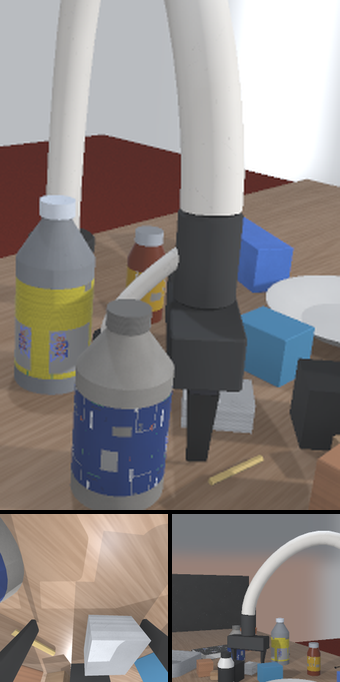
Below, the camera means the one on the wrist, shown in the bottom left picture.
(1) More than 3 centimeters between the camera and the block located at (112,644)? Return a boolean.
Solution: True
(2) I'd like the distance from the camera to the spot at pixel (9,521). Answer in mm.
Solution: About 44 millimeters.
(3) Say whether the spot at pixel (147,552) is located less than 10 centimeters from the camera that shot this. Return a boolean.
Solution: True
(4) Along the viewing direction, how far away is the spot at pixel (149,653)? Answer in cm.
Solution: About 11.9 centimeters.
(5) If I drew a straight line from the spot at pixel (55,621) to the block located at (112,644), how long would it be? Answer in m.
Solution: About 0.054 meters.
